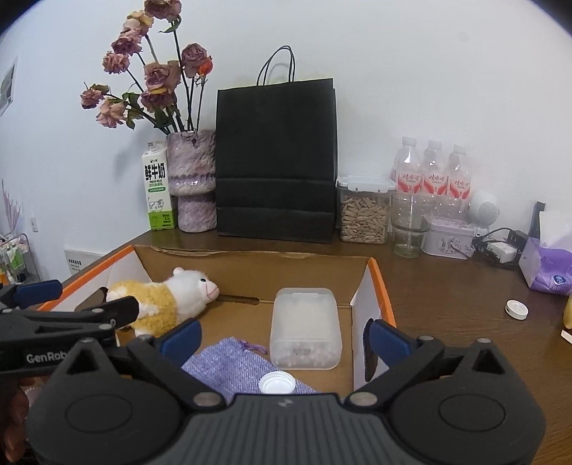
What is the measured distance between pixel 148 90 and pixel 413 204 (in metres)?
0.571

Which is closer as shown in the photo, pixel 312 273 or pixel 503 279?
pixel 312 273

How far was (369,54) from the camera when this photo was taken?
449 millimetres

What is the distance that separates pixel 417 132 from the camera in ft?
1.639

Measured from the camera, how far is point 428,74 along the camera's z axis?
43.2 cm

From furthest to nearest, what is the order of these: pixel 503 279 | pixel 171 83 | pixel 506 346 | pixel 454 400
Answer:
pixel 171 83 → pixel 503 279 → pixel 506 346 → pixel 454 400

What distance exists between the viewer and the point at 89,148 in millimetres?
722

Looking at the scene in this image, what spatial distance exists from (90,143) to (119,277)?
0.784 meters

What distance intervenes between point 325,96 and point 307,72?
0.154 metres

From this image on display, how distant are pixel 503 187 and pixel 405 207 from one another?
31.8cm

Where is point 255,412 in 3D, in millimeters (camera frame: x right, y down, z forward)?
(-7, 34, 51)

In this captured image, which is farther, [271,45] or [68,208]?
[68,208]

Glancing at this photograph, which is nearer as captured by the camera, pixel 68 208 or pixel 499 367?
pixel 499 367

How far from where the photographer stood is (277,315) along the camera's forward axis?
25.5 centimetres

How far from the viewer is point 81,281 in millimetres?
245

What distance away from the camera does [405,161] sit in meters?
0.503

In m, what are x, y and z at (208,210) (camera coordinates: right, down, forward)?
(-0.186, -0.113, 0.604)

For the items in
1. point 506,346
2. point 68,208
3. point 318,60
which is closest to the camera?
point 506,346

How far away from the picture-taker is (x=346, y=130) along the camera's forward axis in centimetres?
54.1

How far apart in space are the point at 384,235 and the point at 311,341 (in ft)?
1.171

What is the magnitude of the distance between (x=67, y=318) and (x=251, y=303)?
24.5 cm

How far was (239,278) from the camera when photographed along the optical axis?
33.1 cm

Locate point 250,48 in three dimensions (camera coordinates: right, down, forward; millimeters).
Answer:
(-91, -515, 499)
